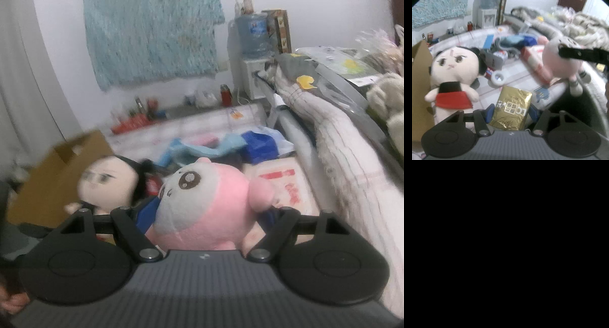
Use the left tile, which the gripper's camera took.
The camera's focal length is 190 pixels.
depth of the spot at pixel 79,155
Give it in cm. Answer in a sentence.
The spot at pixel 79,155 sits 43 centimetres from the camera.
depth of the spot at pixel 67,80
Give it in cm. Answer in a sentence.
The spot at pixel 67,80 sits 130 centimetres from the camera.
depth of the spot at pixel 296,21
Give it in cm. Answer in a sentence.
The spot at pixel 296,21 sits 136 centimetres from the camera.
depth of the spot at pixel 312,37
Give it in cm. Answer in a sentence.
The spot at pixel 312,37 sits 143 centimetres from the camera.
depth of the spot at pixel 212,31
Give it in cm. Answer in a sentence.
The spot at pixel 212,31 sits 151 centimetres from the camera.
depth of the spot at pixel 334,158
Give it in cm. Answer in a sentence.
The spot at pixel 334,158 sits 20 centimetres from the camera.
